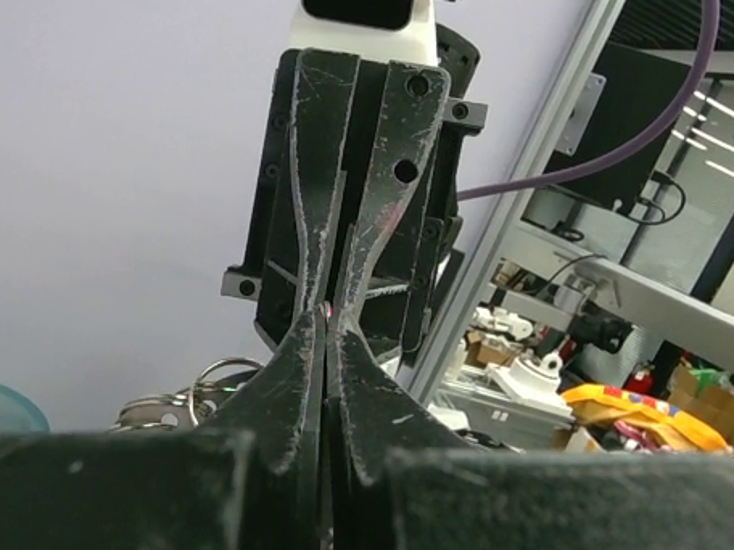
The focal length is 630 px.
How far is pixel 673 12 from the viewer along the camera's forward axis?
462.8 cm

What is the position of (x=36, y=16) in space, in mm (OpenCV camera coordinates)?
(-321, -251, 574)

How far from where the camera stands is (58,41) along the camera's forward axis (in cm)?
58.8

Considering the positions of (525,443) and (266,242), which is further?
(525,443)

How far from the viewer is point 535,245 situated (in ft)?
3.26

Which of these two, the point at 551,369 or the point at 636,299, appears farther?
the point at 551,369

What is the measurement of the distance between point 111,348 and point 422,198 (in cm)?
60.4

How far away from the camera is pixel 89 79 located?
609 mm

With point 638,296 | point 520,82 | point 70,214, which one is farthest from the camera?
point 638,296

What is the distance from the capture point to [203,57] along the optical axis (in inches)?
24.88

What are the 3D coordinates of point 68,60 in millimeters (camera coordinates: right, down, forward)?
(-299, -215, 597)

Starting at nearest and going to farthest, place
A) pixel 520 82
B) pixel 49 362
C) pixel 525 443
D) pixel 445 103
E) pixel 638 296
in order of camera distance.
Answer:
1. pixel 445 103
2. pixel 49 362
3. pixel 520 82
4. pixel 638 296
5. pixel 525 443

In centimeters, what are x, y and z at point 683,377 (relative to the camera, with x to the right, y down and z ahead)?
(210.0, 67.5, 435.9)

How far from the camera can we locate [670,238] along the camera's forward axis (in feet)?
17.87

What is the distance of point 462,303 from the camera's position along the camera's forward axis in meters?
0.82

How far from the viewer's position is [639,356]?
4813 millimetres

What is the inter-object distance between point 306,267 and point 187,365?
62.7 cm

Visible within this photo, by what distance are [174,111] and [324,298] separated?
0.53 m

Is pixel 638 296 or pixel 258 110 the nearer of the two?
pixel 258 110

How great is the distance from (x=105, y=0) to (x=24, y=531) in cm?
66.8

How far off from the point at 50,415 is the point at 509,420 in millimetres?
970

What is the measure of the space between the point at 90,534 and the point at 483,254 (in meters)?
0.79

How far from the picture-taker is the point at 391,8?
0.23m
